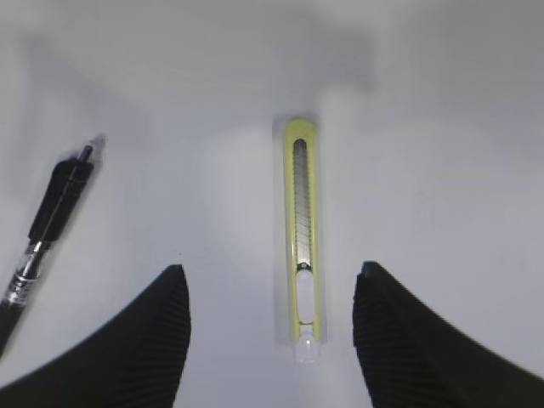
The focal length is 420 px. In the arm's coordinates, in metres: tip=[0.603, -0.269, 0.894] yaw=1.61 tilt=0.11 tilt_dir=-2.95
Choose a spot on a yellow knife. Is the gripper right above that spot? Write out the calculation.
Yellow knife: pixel (302, 240)
Spot straight below the gripper: (268, 179)
Gap right in the picture ≈ 0.017 m
Gap up in the picture ≈ -0.029 m
Picture right, in the arm's axes = (cos(yaw), sin(yaw)) = (cos(1.61), sin(1.61)) = (-0.039, 0.999)
Picture up, in the arm's axes = (-sin(yaw), cos(yaw)) = (-0.999, -0.039)
Move = gap right · picture right + gap up · picture up = 0.017 · (-0.039, 0.999) + (-0.029) · (-0.999, -0.039) = (0.028, 0.018) m
Goal = tip + move = (0.603, -0.269) + (0.028, 0.018) = (0.631, -0.251) m
Length of the move = √(0.028² + 0.018²) = 0.033 m
Lined up (within 0.02 m)? 0.033 ≥ 0.02, so no
